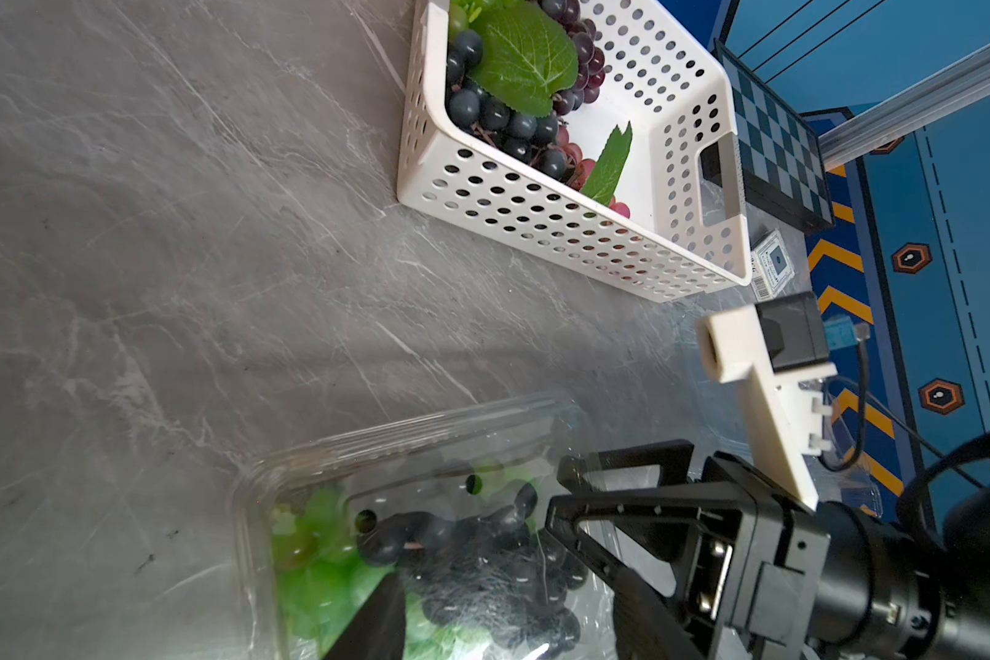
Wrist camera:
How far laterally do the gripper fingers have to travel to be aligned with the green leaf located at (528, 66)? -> 10 mm to the right
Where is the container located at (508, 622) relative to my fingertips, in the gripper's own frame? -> 3 mm to the left, 117 mm down, 68 mm forward
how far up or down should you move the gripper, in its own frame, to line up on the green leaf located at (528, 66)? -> 124 mm up
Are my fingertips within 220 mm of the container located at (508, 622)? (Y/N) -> Y
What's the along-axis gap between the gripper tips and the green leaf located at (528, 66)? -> about 247 mm
